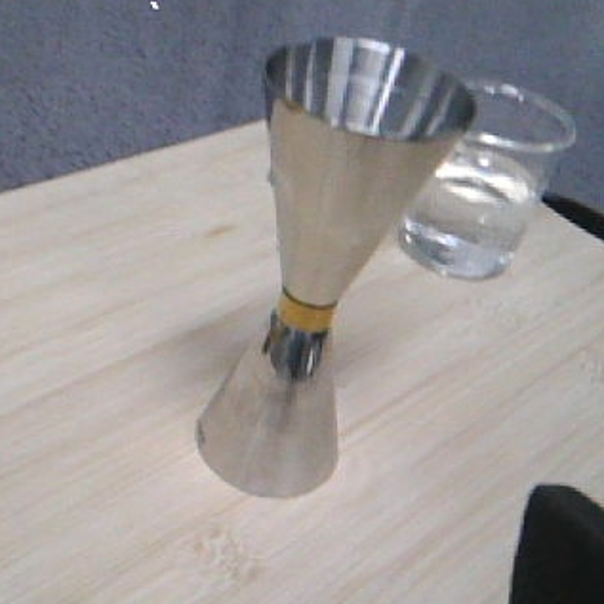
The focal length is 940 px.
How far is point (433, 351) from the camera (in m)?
0.32
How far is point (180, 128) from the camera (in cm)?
44.7
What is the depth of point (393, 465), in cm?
27.3
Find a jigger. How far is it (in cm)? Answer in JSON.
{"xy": [345, 180], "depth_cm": 19.7}
